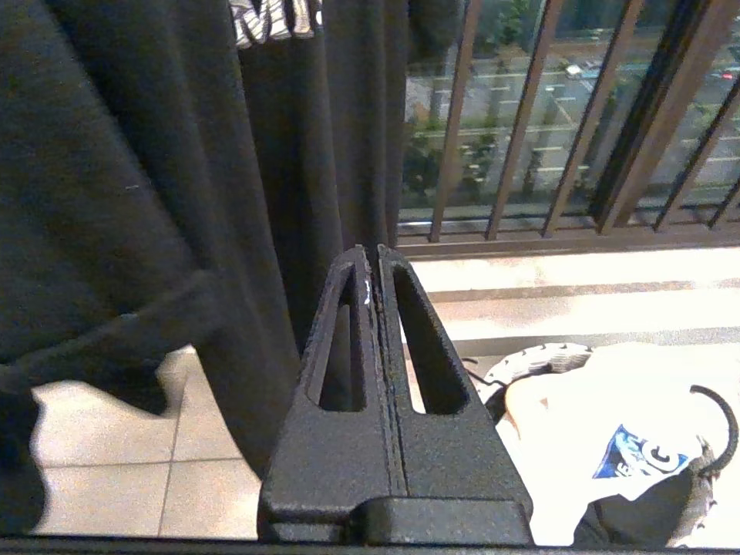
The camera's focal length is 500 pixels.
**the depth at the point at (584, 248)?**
1206 mm

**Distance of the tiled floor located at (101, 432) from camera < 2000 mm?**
yes

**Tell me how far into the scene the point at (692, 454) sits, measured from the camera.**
774 mm

